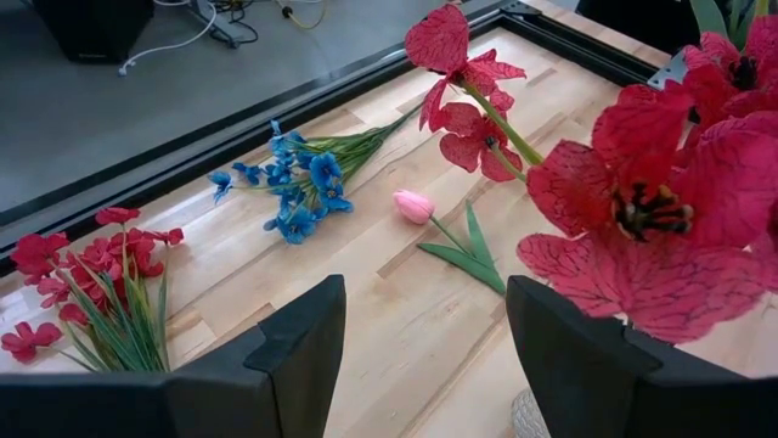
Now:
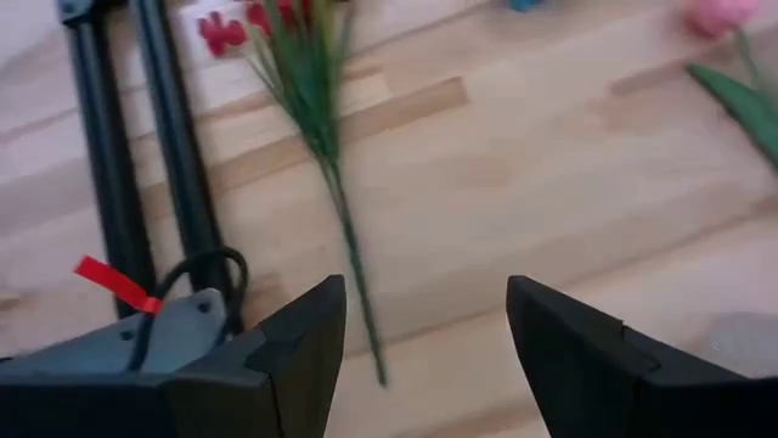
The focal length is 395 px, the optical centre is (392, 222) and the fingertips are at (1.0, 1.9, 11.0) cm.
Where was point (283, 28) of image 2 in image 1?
[100, 315]
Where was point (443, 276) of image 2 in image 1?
out of view
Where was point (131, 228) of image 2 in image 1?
out of view
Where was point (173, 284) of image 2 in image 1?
out of view
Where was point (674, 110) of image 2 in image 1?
[421, 273]
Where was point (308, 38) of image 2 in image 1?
[126, 315]
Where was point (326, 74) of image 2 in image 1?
[151, 339]
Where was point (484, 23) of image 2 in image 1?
[275, 259]
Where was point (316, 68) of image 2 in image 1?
[139, 337]
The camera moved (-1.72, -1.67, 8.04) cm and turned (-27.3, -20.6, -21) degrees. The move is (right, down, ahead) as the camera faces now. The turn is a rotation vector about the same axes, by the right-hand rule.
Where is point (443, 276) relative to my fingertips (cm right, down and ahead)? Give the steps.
Match in image 1: out of view, so can't triangulate
Estimated depth ≈ 27.0 cm
Right of the camera = (x - centre x) * depth / focal length = (443 - 392) * 27.0 / 395 = 3.5 cm
Down from the camera = (y - centre y) * depth / focal length = (276 - 222) * 27.0 / 395 = 3.7 cm
From the fingertips = (right, down, depth) - fingertips = (3.5, 3.7, 27.0) - (1.0, 1.9, 11.0) = (2.5, 1.8, 16.0) cm
Between the fingers? no
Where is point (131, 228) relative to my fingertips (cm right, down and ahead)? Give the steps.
Match in image 1: out of view, so can't triangulate
Estimated depth ≈ 28.4 cm
Right of the camera ≈ -19.0 cm
Down from the camera ≈ 0.4 cm
From the fingertips = (right, down, depth) - fingertips = (-19.0, 0.4, 28.4) - (1.0, 1.9, 11.0) = (-20.0, -1.5, 17.4) cm
Between the fingers? no
